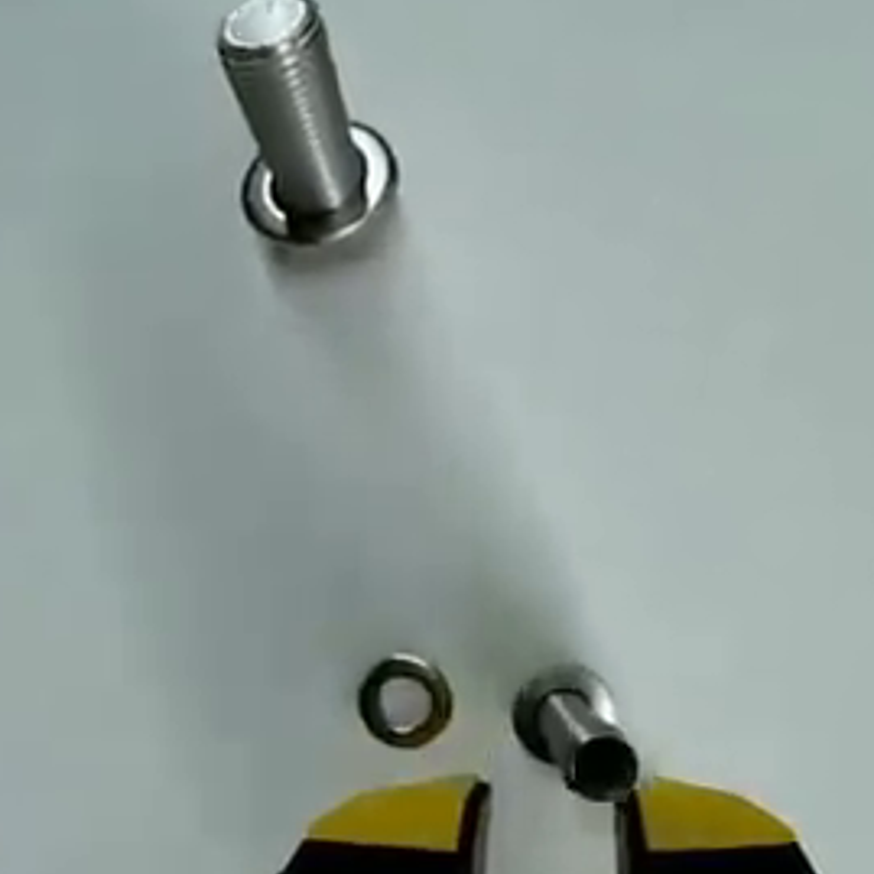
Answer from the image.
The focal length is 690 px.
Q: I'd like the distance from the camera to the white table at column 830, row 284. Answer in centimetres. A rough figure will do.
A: 16cm
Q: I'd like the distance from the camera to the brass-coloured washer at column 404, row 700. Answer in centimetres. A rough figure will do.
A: 13cm
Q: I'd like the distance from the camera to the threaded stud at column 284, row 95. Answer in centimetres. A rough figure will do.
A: 10cm
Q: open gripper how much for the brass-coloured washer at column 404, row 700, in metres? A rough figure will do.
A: 0.02m
